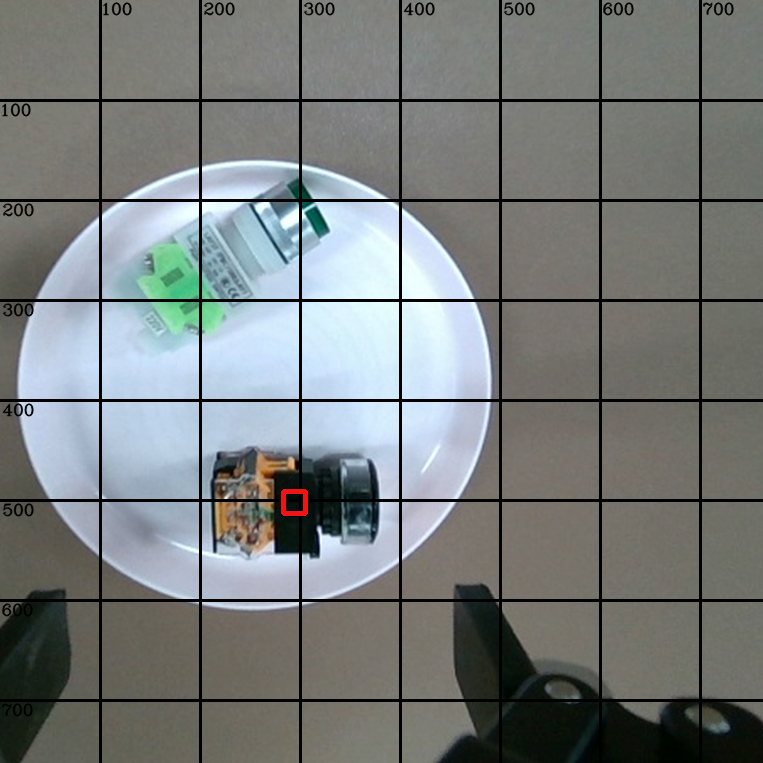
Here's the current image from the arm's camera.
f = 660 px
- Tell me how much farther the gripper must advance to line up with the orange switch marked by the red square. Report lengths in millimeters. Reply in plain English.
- The approach-axis offset between the TCP and the orange switch marked by the red square is 95 mm.
